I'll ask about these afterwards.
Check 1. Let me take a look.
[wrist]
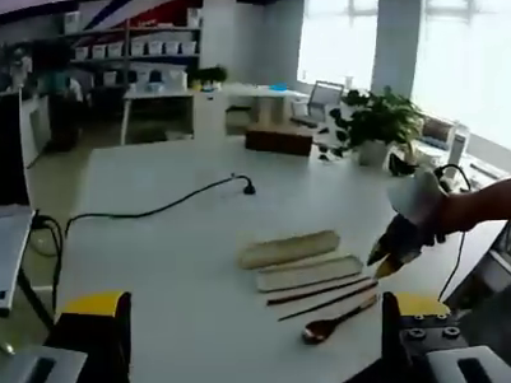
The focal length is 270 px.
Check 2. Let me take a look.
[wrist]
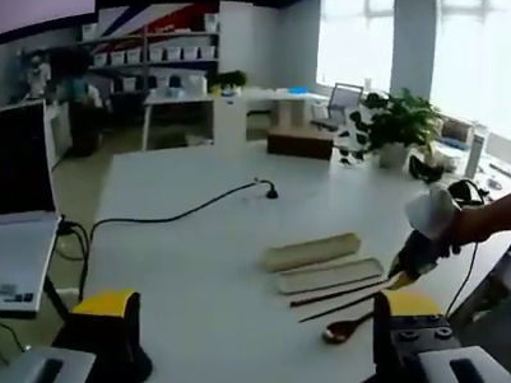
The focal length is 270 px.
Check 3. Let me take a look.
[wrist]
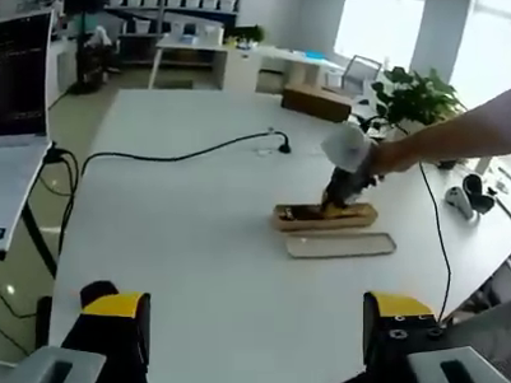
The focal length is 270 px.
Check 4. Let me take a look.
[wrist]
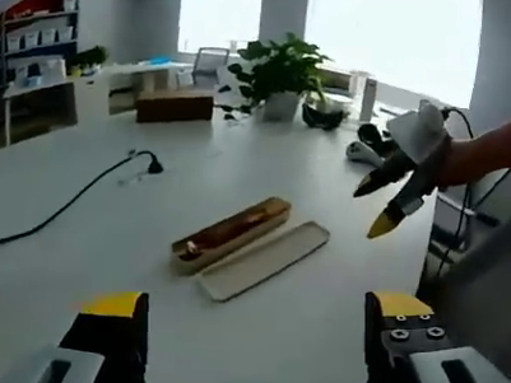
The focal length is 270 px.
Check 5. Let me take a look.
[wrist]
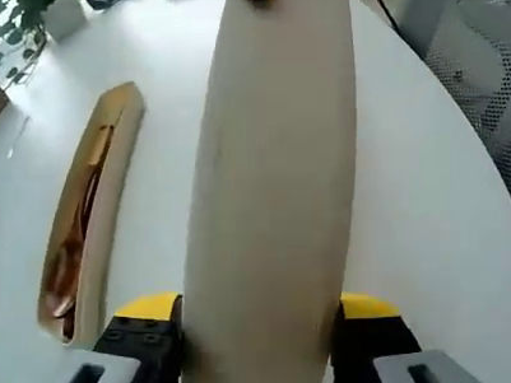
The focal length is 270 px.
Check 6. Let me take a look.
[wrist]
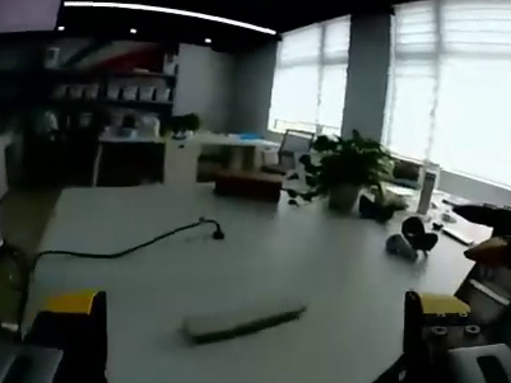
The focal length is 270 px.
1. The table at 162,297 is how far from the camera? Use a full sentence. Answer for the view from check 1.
The distance from the camera to the table at 162,297 is 44.8 centimeters.
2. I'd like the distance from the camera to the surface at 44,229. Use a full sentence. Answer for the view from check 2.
The scene depth at the surface at 44,229 is 41.8 centimeters.
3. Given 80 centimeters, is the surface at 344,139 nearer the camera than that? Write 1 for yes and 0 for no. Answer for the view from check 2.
0
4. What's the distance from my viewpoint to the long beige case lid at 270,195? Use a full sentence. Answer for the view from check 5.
The long beige case lid at 270,195 has a depth from the camera of 7.8 centimeters.
